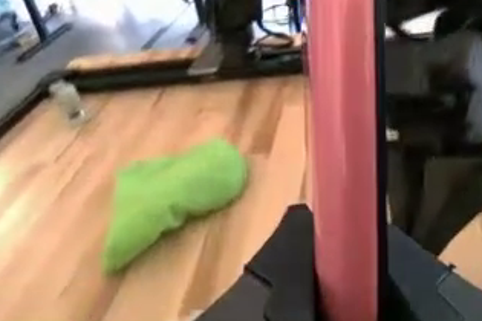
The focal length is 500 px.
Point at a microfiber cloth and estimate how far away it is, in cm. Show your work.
Pixel: (176, 188)
Endpoints: (108, 227), (237, 150)
Size in pixels = sqrt((237 - 108)^2 + (227 - 150)^2) = 150 px
True size ≈ 16.4 cm
Depth = focal length * true size / size in pixels = 500 * 16.4 / 150 = 54.7 cm
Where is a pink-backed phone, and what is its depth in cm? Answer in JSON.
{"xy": [346, 124], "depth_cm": 6.9}
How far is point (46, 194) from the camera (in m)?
0.63
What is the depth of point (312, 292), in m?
0.07
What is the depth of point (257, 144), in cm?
67.0
